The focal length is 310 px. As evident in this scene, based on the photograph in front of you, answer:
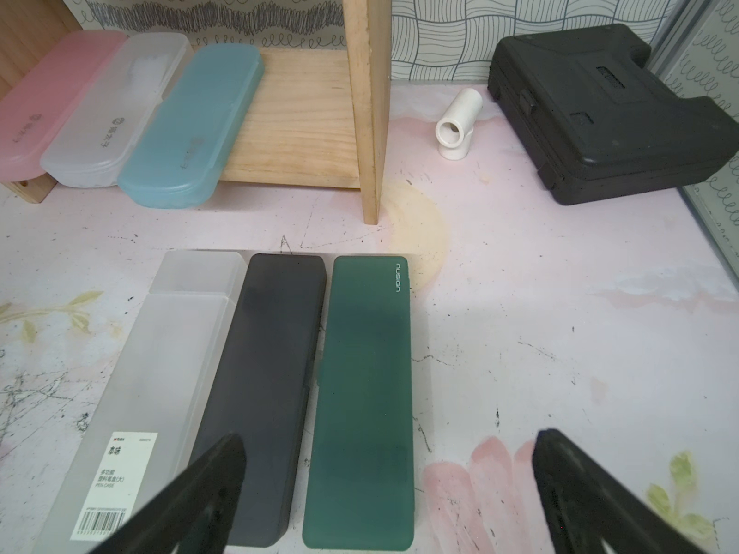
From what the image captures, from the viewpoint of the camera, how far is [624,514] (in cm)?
6.0

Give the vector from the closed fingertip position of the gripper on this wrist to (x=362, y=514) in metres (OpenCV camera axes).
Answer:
(-0.009, 0.087, 0.099)

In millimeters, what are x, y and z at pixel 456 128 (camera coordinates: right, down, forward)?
(100, -159, 348)

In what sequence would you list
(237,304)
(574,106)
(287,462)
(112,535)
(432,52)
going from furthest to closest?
(432,52)
(574,106)
(237,304)
(287,462)
(112,535)

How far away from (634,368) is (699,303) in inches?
3.99

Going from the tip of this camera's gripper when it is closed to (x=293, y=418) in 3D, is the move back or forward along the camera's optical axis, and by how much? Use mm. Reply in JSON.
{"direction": "forward", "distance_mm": 130}

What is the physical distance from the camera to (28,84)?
1.100ft

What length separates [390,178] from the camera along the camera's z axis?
36.9cm

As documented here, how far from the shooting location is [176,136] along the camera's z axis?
0.288 m

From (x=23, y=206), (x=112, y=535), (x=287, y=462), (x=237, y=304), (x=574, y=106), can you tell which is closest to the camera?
(x=112, y=535)

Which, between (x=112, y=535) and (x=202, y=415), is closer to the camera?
(x=112, y=535)

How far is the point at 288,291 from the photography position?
0.906 ft

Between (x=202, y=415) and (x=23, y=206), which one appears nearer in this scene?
(x=202, y=415)

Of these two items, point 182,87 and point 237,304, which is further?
point 182,87

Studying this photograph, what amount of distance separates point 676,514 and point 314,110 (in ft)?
1.417

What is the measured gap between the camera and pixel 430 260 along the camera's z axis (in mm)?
312

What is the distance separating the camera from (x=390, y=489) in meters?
0.200

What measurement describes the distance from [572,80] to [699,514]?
38.6 cm

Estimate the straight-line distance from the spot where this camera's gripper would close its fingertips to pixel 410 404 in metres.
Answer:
0.134

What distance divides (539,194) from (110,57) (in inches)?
19.86

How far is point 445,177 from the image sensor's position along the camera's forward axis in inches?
14.42

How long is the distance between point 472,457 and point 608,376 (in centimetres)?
13.2

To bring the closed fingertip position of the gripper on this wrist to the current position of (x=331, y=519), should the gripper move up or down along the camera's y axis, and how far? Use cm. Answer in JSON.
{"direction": "down", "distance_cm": 9.0}

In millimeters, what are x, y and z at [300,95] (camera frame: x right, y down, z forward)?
(-74, -186, 342)

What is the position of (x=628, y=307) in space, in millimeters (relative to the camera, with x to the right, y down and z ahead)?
(242, 26, 276)

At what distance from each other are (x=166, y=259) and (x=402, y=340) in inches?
9.14

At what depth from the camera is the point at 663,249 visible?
303 millimetres
